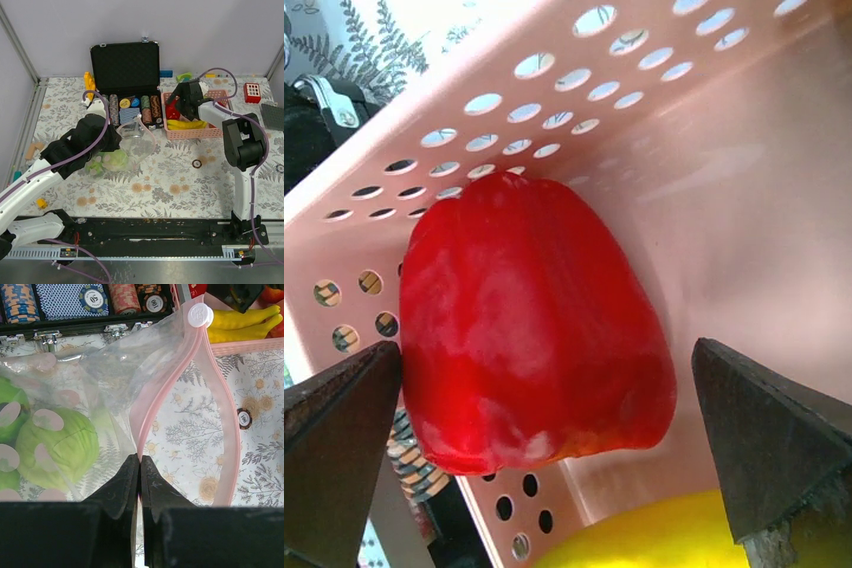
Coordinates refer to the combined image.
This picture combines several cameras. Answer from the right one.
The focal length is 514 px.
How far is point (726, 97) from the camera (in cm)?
14.8
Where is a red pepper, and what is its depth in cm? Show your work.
Position in the image: (529, 320)
Edge pixels: (502, 170), (552, 462)
Size in pixels = sqrt((552 - 502)**2 + (462 - 170)**2) = 296 px
Real size ~ 8.1 cm
Depth = focal length * real size / size in pixels = 514 * 8.1 / 296 = 14.1 cm
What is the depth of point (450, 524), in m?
0.215
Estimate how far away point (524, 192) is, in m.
0.144
